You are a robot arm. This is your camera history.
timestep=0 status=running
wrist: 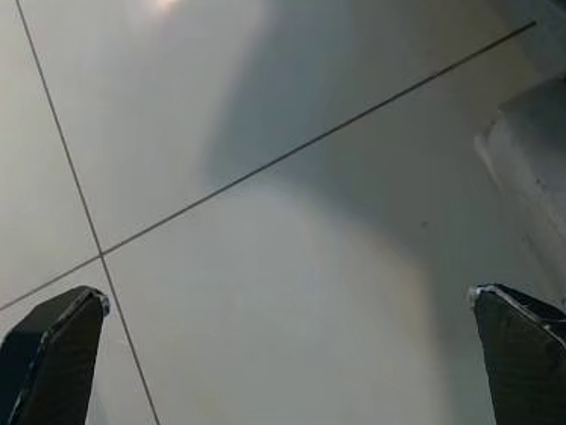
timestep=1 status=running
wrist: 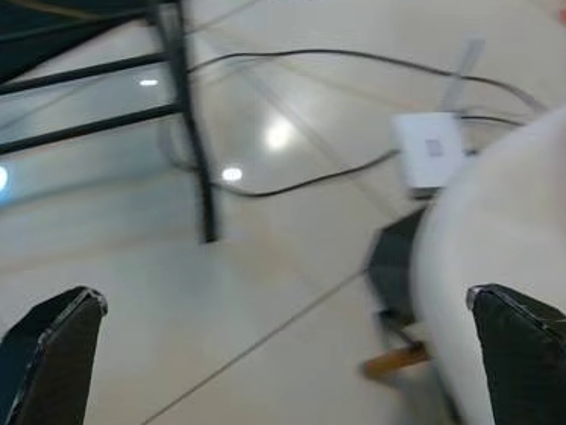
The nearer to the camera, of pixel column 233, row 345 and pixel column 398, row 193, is pixel column 233, row 345.
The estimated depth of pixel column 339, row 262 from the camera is 0.980 m.
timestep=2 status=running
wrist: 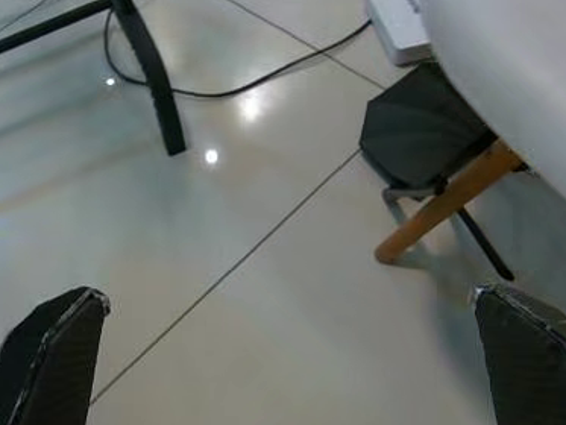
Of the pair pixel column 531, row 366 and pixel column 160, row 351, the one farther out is pixel column 160, row 351.
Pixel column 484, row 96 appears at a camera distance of 0.383 m.
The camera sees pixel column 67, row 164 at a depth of 0.847 m.
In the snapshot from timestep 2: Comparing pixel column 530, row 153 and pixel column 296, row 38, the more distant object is pixel column 296, row 38.
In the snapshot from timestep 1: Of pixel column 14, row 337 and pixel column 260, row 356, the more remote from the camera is pixel column 260, row 356.
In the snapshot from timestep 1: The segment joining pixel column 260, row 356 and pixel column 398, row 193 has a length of 0.363 m.
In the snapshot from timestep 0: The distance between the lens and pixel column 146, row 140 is 0.801 m.
